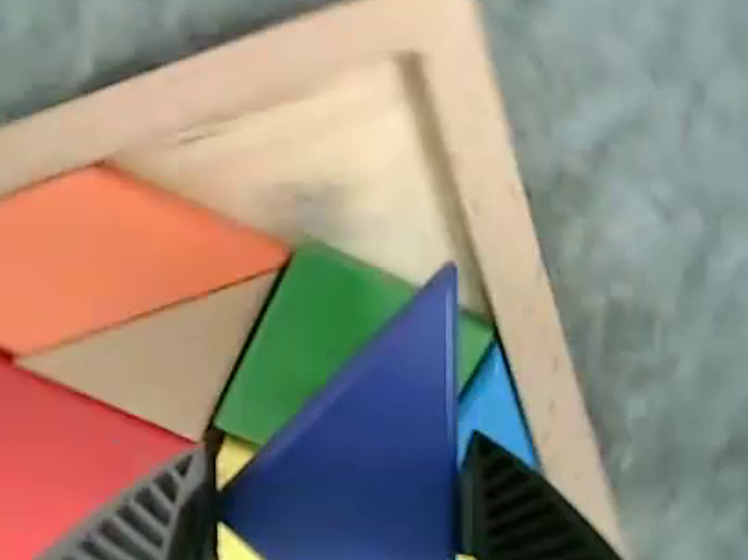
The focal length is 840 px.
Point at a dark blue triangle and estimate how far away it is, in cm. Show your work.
Pixel: (345, 503)
Endpoints: (223, 495), (455, 495)
Size in pixels = 455 − 223 = 232 px
Actual size ≈ 3.1 cm
Distance from the camera = focal length × actual size ÷ size in pixels = 840 × 3.1 ÷ 232 = 11.2 cm
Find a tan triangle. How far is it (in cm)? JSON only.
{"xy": [161, 365], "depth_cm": 13.5}
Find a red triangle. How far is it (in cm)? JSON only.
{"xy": [28, 454], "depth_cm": 13.9}
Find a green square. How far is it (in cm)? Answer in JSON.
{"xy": [332, 304], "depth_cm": 12.8}
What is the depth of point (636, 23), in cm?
12.0
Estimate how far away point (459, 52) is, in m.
0.11
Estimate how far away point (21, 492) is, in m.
0.14
